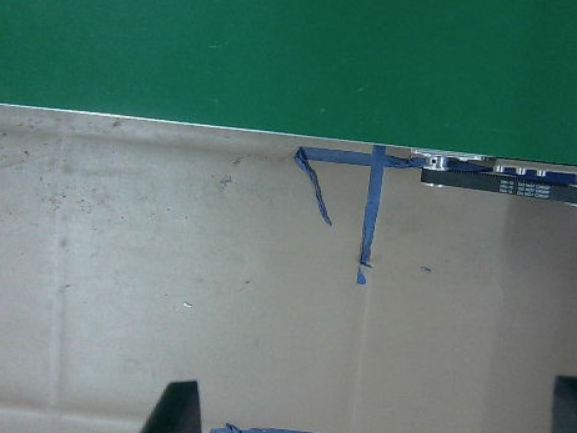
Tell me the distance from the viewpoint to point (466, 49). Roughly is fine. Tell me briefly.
Point (466, 49) appears at a camera distance of 36 centimeters.
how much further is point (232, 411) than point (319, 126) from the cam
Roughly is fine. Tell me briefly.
The depth of point (232, 411) exceeds that of point (319, 126) by 12 centimeters.
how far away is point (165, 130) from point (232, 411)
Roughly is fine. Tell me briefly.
Straight-line distance, point (232, 411) to point (165, 130): 24 centimeters.
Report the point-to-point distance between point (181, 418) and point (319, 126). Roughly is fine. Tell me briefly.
Measured in 3D, the distance from point (181, 418) to point (319, 126) is 27 centimeters.
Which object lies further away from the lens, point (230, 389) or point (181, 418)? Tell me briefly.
Of the pair point (230, 389) and point (181, 418), the one farther out is point (230, 389).
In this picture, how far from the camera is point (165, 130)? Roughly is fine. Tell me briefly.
From the lens, point (165, 130) is about 46 centimeters away.
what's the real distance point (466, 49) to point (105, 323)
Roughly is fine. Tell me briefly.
The actual distance between point (466, 49) and point (105, 323) is close to 36 centimeters.
